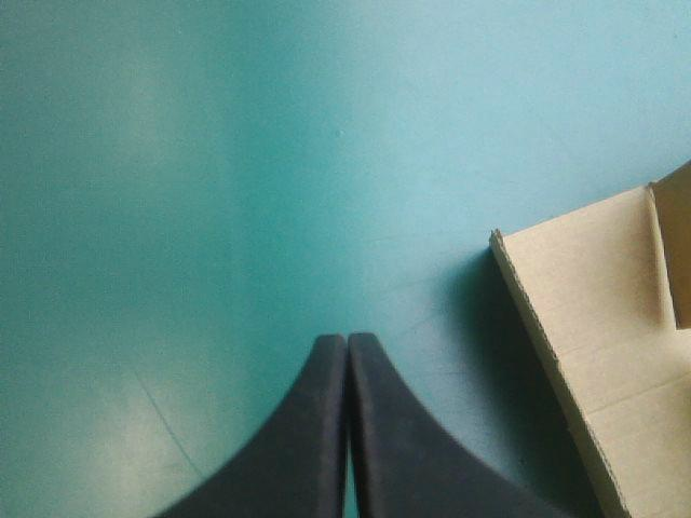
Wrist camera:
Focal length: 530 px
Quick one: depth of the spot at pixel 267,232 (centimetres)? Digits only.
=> 33.2
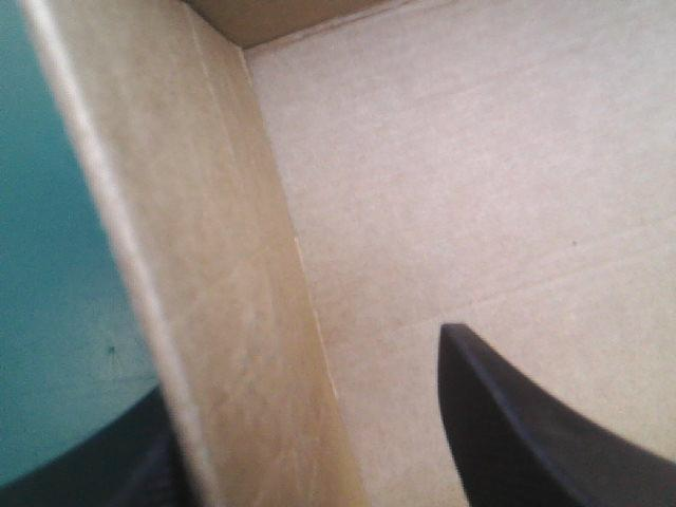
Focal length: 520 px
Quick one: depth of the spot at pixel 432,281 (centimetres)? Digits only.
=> 18.6
